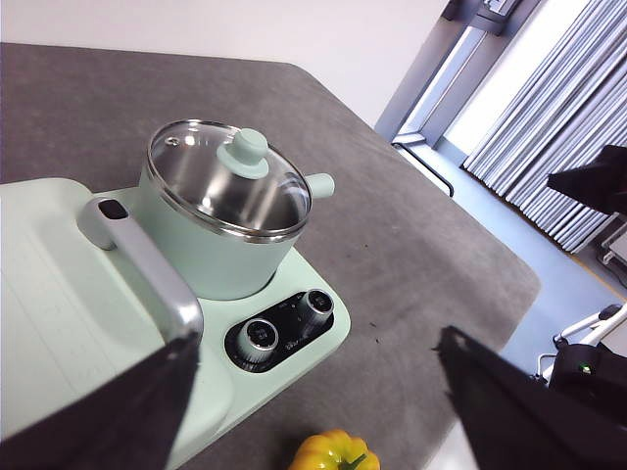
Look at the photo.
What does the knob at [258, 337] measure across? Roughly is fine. 0.03 m
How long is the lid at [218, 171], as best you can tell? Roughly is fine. 0.15 m
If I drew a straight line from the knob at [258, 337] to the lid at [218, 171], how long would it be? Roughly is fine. 0.15 m
